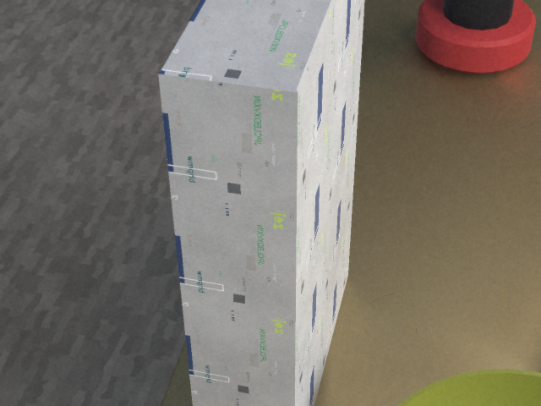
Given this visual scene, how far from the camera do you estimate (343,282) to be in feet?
2.303

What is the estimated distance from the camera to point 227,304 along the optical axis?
50.2 centimetres

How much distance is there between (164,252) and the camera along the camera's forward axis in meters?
2.077

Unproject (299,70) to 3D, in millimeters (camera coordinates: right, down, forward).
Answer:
(12, -56, 415)

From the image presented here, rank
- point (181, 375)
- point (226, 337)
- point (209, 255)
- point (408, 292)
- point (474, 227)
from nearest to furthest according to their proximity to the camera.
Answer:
point (209, 255), point (226, 337), point (181, 375), point (408, 292), point (474, 227)

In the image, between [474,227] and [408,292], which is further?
[474,227]

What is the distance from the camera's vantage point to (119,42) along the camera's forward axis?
2.687 metres

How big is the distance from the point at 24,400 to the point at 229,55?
4.909ft

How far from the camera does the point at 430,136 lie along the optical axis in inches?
33.49

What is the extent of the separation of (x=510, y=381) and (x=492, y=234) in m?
0.198

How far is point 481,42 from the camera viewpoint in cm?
89.8

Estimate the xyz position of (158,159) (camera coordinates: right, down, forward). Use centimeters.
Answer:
(-26.3, -10.2, 230.9)

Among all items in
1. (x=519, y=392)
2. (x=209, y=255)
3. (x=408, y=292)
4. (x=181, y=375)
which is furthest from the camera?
(x=408, y=292)

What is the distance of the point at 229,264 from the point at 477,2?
19.99 inches

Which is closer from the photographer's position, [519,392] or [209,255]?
[209,255]

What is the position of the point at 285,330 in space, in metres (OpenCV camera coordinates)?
(0.008, 0.065, 0.505)

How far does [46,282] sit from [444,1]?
4.256ft

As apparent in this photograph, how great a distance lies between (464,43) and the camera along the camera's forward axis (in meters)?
0.900

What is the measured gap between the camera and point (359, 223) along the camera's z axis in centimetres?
76.9

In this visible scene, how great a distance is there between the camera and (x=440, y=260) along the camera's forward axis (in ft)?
2.421

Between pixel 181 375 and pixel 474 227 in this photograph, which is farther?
pixel 474 227

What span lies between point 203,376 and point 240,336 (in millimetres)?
46

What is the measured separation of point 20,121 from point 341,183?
6.404 ft
